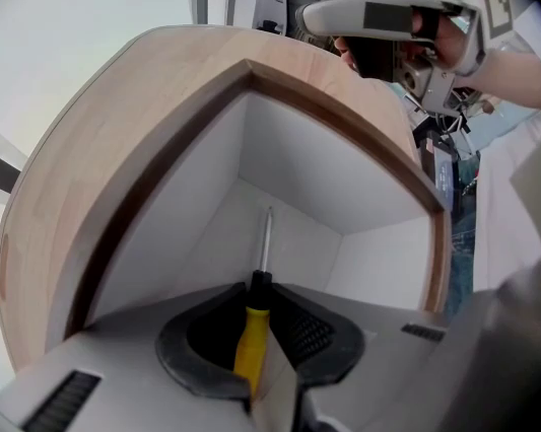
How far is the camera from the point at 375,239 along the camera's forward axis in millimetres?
99

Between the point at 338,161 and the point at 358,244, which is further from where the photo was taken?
the point at 358,244

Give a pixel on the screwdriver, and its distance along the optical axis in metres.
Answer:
[253, 332], 0.099 metres

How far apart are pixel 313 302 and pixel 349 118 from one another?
83mm

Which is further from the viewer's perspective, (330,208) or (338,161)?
(330,208)

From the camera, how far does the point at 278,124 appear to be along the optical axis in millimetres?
63

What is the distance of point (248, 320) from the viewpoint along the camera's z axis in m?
0.098

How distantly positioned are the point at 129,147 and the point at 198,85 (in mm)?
122

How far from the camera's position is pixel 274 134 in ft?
0.229

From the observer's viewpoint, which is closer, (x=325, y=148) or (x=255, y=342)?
(x=325, y=148)

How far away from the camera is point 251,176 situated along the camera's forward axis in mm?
118

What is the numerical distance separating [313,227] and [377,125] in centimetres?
25.1

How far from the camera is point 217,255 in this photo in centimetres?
11.0

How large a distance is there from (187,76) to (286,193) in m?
0.226

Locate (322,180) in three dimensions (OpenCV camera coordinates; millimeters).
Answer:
(30, -21, 86)

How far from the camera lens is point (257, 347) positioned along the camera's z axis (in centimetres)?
10.0

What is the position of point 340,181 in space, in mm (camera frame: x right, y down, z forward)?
(38, -19, 79)

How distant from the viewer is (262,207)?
126 mm
